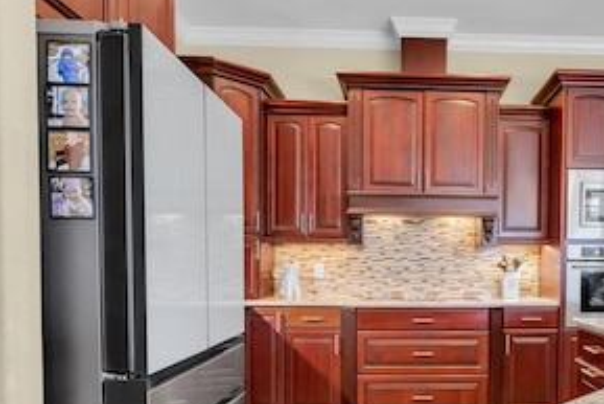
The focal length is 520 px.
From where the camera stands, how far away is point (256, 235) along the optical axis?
3766mm

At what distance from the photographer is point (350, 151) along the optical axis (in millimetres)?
3684

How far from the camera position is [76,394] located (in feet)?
4.63

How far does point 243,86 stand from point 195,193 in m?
2.18

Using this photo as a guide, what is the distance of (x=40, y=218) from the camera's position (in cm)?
147

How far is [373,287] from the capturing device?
3965 mm

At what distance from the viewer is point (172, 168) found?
1.59 m

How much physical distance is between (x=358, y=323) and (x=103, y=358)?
213 cm

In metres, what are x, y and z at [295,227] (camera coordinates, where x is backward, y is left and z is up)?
(-3.85, 0.00, -0.20)

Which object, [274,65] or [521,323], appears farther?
[274,65]

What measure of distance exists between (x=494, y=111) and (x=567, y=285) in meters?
1.29

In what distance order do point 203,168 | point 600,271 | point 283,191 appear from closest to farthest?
1. point 203,168
2. point 600,271
3. point 283,191

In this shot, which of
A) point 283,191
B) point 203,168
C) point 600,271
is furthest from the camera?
point 283,191

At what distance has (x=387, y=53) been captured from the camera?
409 cm

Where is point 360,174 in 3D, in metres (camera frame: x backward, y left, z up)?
(-3.62, -0.44, 0.17)

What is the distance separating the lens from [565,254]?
10.2 feet

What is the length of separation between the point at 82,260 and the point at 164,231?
0.20 m

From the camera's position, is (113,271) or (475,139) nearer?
(113,271)

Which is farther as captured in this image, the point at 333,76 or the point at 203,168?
the point at 333,76

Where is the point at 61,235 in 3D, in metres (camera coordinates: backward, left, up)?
(-1.46, 0.56, -0.10)

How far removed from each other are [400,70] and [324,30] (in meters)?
0.62

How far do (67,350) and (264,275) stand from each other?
2.59 m

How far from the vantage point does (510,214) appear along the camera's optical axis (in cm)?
353
